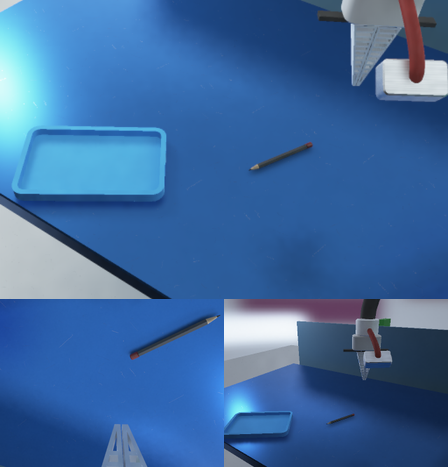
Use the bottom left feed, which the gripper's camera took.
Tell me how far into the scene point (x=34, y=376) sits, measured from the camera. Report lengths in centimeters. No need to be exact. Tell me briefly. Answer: Point (x=34, y=376) lies at roughly 30 cm from the camera.
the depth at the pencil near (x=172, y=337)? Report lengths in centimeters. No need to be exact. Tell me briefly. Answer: Looking through the camera, the pencil near (x=172, y=337) is about 25 cm away.
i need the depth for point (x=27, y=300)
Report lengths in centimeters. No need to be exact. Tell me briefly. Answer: Looking through the camera, point (x=27, y=300) is about 23 cm away.
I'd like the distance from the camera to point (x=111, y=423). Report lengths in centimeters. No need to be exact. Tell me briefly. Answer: The distance from the camera to point (x=111, y=423) is 36 cm.
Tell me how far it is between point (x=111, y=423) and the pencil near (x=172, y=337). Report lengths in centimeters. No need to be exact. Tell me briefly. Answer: The direct distance between point (x=111, y=423) and the pencil near (x=172, y=337) works out to 19 cm.
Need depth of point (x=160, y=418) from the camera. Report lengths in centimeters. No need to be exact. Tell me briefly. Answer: The depth of point (x=160, y=418) is 35 cm.
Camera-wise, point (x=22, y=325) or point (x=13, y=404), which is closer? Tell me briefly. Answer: In the comparison between point (x=22, y=325) and point (x=13, y=404), the closer to the camera is point (x=22, y=325).
